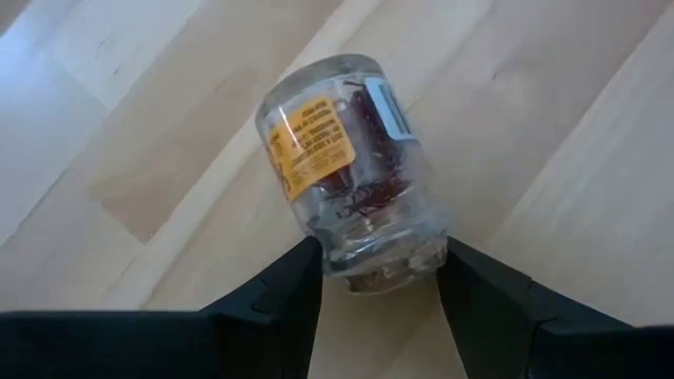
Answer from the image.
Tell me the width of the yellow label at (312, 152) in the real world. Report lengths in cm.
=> 2.3
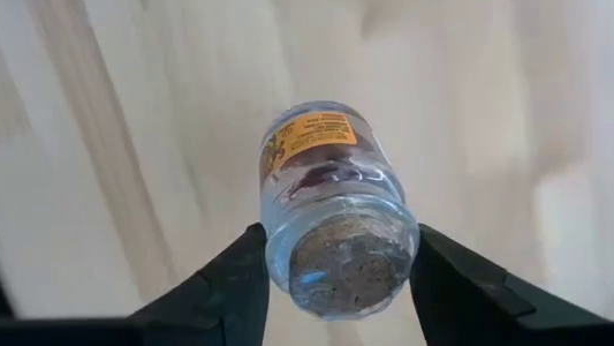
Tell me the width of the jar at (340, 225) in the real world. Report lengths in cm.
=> 3.7
